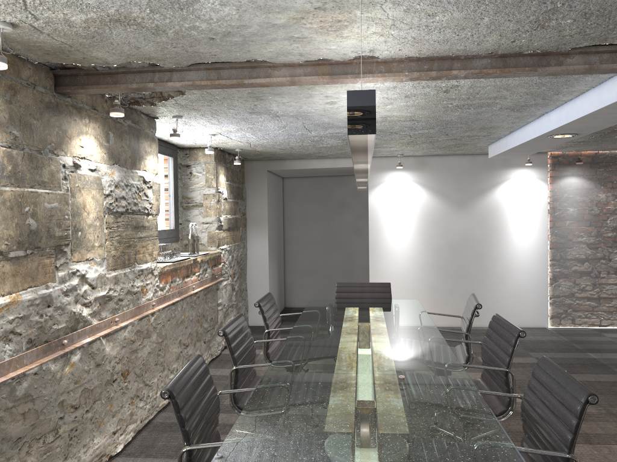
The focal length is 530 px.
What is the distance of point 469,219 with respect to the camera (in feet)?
21.7

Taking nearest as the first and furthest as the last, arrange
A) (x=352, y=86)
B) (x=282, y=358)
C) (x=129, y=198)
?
(x=282, y=358), (x=352, y=86), (x=129, y=198)

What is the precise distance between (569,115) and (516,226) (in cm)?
325

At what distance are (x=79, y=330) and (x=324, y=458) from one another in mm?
1712

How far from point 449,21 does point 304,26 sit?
545 mm

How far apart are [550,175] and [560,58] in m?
4.37

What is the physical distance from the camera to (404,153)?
6.34 metres

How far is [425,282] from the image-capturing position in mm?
6703

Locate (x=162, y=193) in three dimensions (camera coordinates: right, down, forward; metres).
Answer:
(-1.38, -0.36, 5.08)

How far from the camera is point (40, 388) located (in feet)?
7.98

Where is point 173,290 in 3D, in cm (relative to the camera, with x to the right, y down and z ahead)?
(-105, 46, 418)

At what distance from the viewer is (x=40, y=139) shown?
2.49 metres

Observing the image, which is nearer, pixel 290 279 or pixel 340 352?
pixel 340 352

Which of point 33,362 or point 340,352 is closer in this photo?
point 33,362

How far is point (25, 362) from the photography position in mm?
2313

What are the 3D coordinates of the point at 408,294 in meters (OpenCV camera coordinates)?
(1.26, 0.80, 6.73)

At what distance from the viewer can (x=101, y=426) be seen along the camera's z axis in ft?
9.93

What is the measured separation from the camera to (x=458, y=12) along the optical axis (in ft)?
6.31

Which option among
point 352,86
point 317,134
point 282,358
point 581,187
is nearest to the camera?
point 282,358

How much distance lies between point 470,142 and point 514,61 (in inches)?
123

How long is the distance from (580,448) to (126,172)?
10.7ft

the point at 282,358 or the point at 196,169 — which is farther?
the point at 196,169

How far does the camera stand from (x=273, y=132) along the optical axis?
15.2ft
